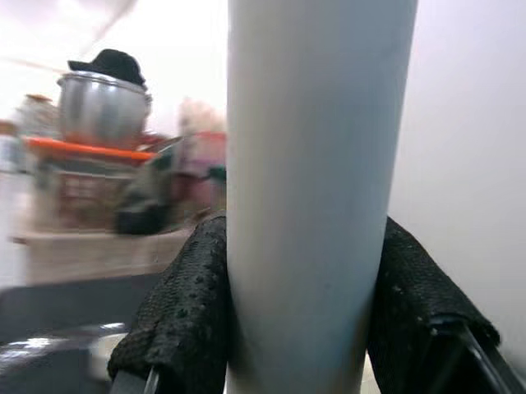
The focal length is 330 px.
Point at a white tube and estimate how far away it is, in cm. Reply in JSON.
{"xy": [318, 69], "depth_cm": 5.4}
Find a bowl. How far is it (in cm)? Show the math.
Pixel: (103, 108)
Endpoints: (96, 145), (107, 75)
Size in the image = √((107 - 96)² + (145 - 75)²) = 71 px
Real size ≈ 20.4 cm
Distance from the camera = focal length · real size / size in the image = 330 · 20.4 / 71 = 94.8 cm
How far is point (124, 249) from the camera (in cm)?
98.2
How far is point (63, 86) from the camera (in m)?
0.935
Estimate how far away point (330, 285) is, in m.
0.062
